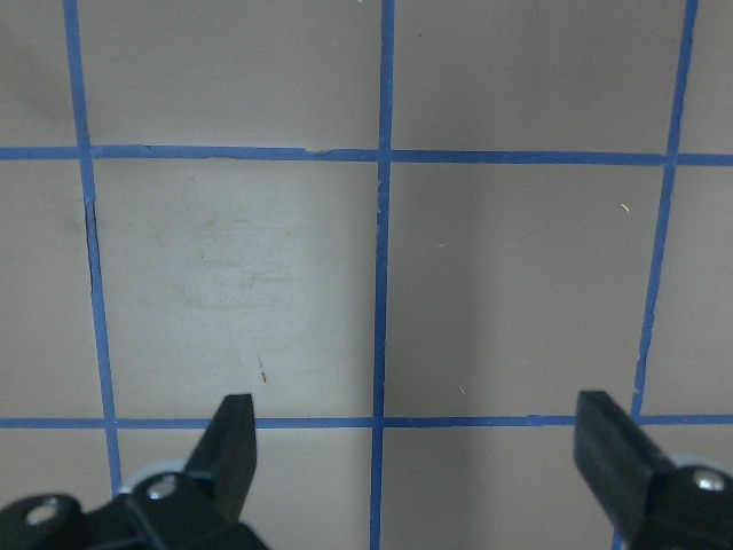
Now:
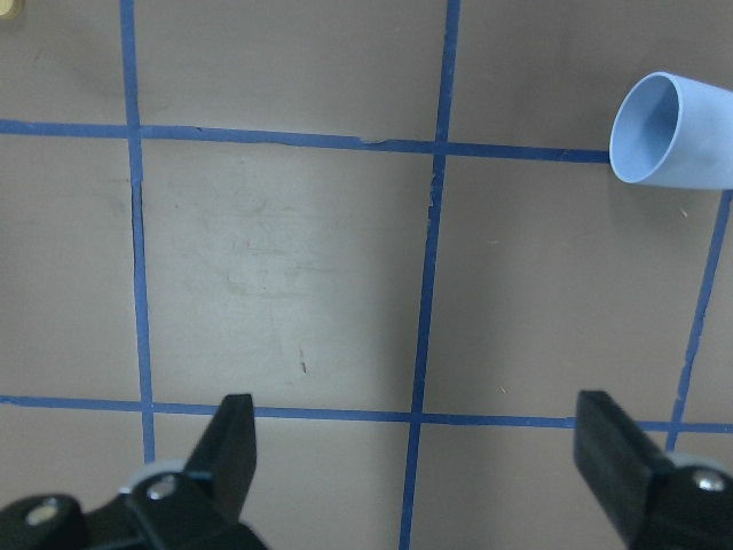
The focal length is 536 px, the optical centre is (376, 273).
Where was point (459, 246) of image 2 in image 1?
[409, 251]
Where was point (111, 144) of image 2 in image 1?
[63, 166]
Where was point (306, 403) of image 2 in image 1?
[268, 413]
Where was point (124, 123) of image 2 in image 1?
[74, 144]
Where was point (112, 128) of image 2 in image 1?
[64, 150]
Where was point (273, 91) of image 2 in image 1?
[218, 107]
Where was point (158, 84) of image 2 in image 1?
[106, 105]
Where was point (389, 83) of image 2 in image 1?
[331, 95]
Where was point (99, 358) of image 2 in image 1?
[60, 376]
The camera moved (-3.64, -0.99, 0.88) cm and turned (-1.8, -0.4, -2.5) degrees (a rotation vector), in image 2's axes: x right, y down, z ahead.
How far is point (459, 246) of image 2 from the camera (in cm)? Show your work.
In image 1: (409, 251)
Lens distortion: small
With the camera's turn undone = (409, 251) rotated by (1.8, 0.4, 2.5) degrees = (414, 236)
Parallax in x = 414 - 459 = -45 px
Pixels from centre = 414 - 376 = 38 px
Depth = (focal length * move right - pixels from centre * move ahead) / parallax = (536 * (-3.64) - 38 * 0.88) / (-45) = (-1951.04 - 33.44) / (-45) = -1984.48 / (-45) = 44.1 cm
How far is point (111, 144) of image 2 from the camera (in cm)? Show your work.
In image 1: (63, 166)
Lens distortion: small
With the camera's turn undone = (63, 166) rotated by (1.8, 0.4, 2.5) degrees = (71, 135)
Parallax in x = 71 - 111 = -40 px
Pixels from centre = 71 - 376 = -305 px
Depth = (focal length * move right - pixels from centre * move ahead) / parallax = (536 * (-3.64) - (-305) * 0.88) / (-40) = (-1951.04 - (-268.4)) / (-40) = -1682.64 / (-40) = 42.1 cm
